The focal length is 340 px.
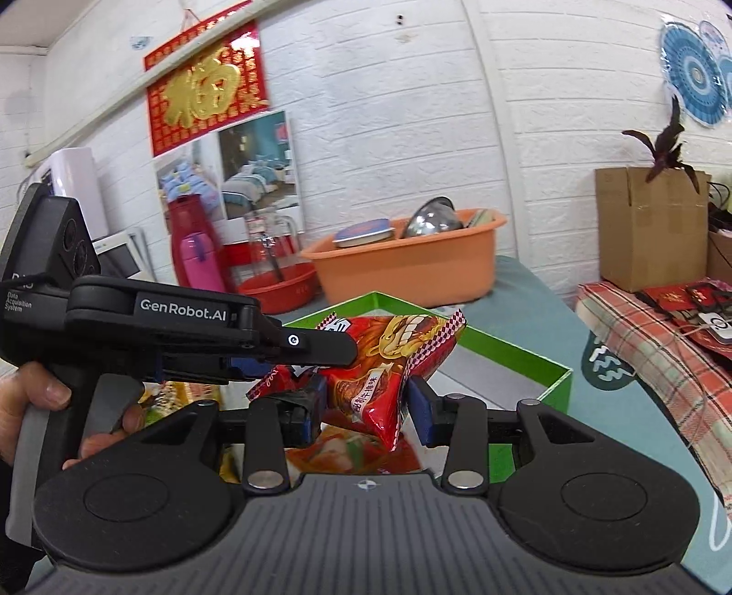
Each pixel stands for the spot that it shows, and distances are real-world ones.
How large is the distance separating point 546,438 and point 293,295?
605mm

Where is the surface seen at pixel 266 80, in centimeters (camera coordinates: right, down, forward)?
(-23.2, -49.3, 63.4)

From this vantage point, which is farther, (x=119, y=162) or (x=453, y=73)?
(x=119, y=162)

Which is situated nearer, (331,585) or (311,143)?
(331,585)

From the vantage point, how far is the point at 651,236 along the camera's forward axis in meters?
0.486

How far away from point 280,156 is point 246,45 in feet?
1.018

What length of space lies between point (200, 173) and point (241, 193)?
0.130 meters

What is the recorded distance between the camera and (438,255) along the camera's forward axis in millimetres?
463

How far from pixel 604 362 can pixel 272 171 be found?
694mm

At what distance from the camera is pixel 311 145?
67.9 centimetres

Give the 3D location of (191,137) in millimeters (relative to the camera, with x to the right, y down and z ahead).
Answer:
(-434, -396, 687)

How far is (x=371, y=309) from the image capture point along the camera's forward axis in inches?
16.80

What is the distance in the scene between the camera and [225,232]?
75.0cm

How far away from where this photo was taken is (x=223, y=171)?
2.302 feet

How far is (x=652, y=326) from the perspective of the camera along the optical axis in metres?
0.418

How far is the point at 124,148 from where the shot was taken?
0.721 metres

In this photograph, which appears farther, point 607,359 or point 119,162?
point 119,162

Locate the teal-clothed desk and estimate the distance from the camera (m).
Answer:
(512, 293), 0.503 m
